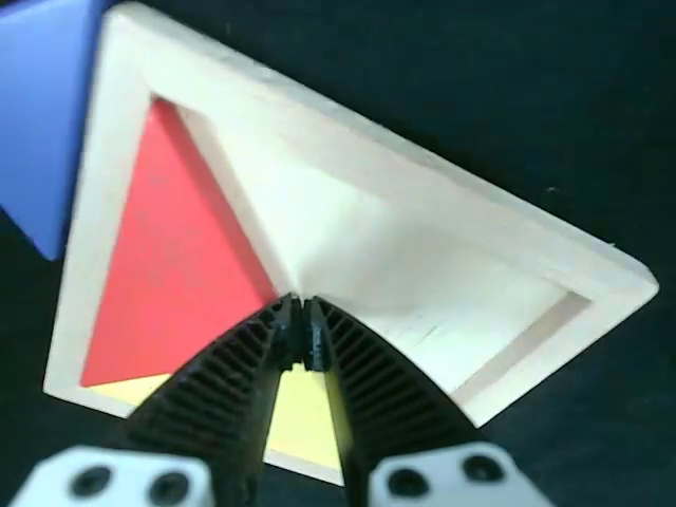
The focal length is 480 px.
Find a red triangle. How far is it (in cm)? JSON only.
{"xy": [186, 275], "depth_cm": 12.4}
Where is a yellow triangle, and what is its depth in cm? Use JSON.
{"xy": [301, 430], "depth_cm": 17.3}
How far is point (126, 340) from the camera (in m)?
0.143
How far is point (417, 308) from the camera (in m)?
0.137
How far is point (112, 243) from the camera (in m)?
0.118
